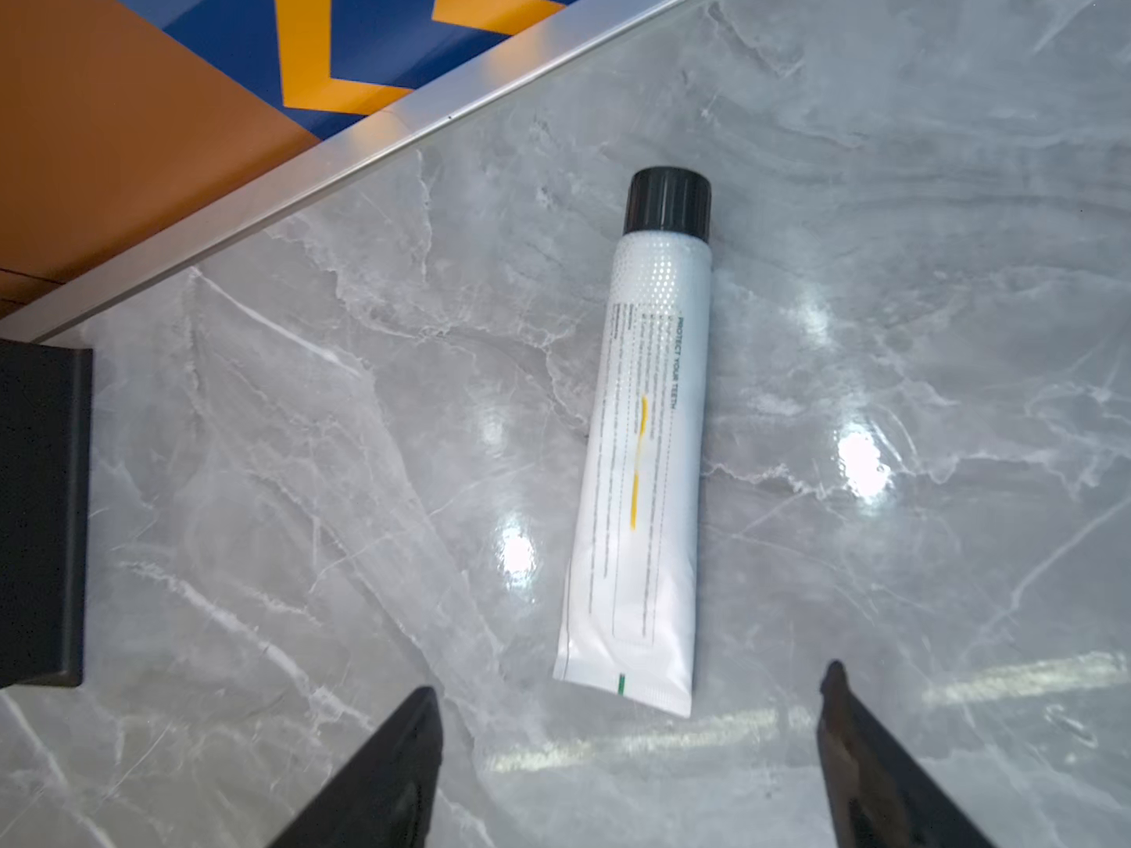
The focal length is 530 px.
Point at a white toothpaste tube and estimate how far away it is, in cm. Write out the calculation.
Pixel: (628, 591)
Edges: (589, 437), (700, 442)
Size in pixels = √((700 − 589)² + (442 − 437)²) = 111 px
Physical size ≈ 3.7 cm
Depth = focal length × physical size / size in pixels = 530 × 3.7 / 111 = 17.7 cm
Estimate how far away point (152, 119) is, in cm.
23.8
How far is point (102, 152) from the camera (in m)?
0.246
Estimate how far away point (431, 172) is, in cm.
22.8
